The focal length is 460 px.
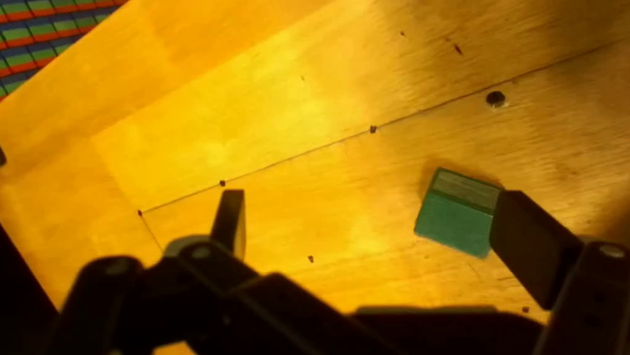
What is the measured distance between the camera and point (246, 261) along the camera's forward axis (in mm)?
382

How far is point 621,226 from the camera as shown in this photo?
26.0 cm

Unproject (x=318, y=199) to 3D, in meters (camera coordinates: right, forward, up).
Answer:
(0.002, 0.332, -0.016)

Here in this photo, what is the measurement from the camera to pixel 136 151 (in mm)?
387

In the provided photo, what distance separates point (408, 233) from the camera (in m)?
0.313

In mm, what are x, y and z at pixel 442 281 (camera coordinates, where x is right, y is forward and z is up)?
(86, 316, -71)

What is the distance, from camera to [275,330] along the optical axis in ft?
0.268

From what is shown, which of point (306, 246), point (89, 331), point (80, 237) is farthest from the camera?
point (80, 237)

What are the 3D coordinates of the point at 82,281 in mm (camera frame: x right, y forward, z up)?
(-51, 97, -23)

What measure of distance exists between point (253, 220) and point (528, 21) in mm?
230

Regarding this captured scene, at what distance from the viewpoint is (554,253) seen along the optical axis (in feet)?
0.425

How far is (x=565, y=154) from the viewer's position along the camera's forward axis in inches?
10.19

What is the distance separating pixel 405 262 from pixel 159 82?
228 millimetres

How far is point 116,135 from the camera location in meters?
0.389

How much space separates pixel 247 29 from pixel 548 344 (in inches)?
10.77

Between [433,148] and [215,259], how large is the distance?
205 millimetres

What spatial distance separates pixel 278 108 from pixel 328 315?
245 mm

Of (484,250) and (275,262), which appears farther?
(275,262)

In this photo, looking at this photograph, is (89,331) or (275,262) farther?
(275,262)

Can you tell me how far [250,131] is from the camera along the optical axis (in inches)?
13.14

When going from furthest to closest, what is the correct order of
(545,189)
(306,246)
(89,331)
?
(306,246) > (545,189) > (89,331)

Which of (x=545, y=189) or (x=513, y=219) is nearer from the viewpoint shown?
(x=513, y=219)

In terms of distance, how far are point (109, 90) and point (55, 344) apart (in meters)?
0.336
